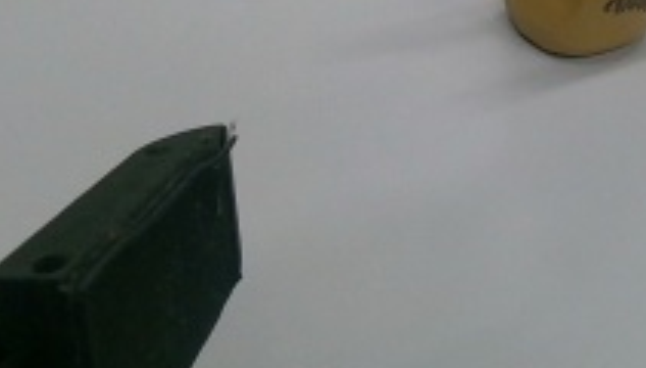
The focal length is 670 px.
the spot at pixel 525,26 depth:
33.0 centimetres
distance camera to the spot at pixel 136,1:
37.9 centimetres
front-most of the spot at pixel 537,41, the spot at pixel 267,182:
the spot at pixel 267,182
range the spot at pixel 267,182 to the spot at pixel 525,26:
16.0 centimetres
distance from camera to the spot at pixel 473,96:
30.9 centimetres
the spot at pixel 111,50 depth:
34.5 centimetres
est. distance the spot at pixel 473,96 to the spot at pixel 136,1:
19.4 centimetres
